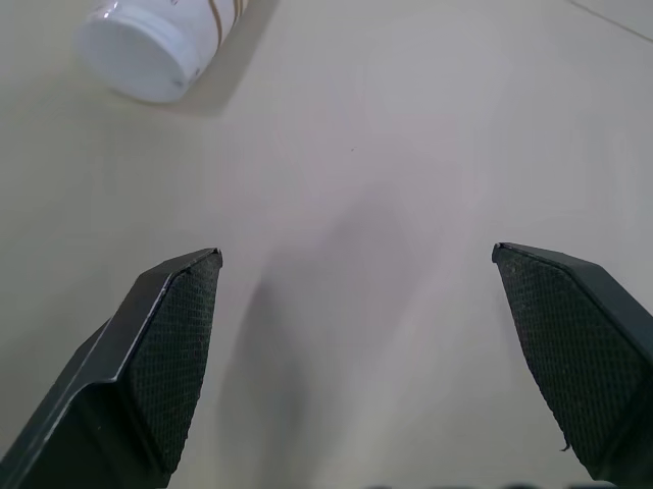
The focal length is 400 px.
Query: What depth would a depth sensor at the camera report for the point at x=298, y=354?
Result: about 0.114 m
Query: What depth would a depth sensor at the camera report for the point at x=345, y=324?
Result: about 0.120 m
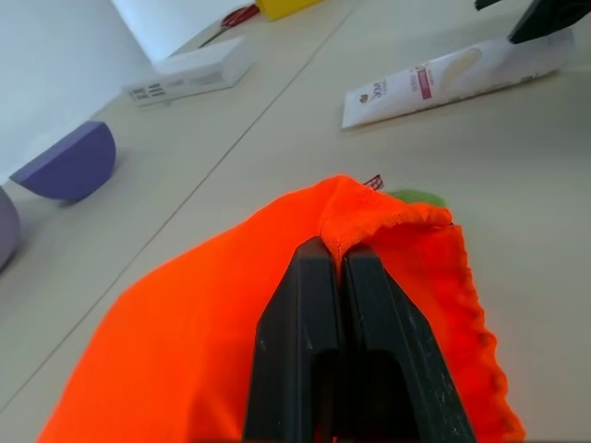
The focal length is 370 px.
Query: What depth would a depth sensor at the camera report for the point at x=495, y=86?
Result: about 0.240 m
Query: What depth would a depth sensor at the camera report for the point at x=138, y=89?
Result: about 0.490 m
